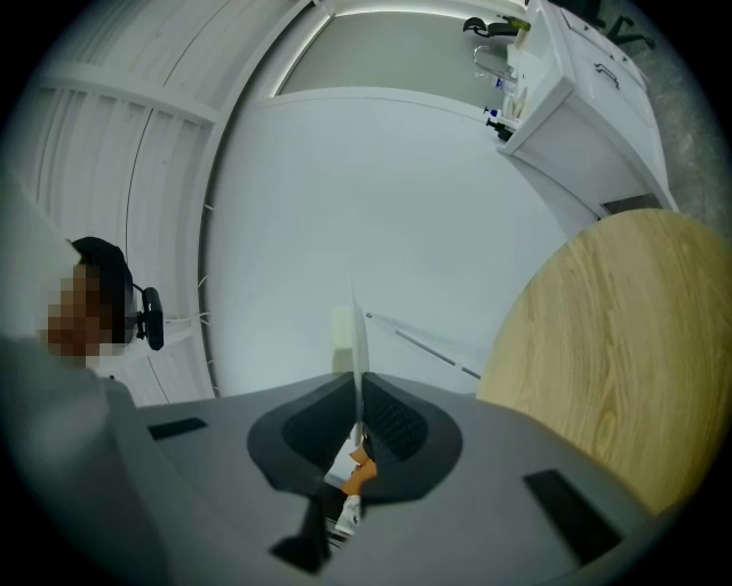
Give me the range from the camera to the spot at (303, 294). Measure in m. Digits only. 0.98
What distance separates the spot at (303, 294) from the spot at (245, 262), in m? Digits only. 0.54
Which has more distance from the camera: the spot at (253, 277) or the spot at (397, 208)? spot at (253, 277)
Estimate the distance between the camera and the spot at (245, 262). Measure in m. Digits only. 1.07
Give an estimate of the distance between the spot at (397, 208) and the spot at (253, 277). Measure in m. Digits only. 1.02
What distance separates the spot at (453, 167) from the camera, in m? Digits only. 0.63
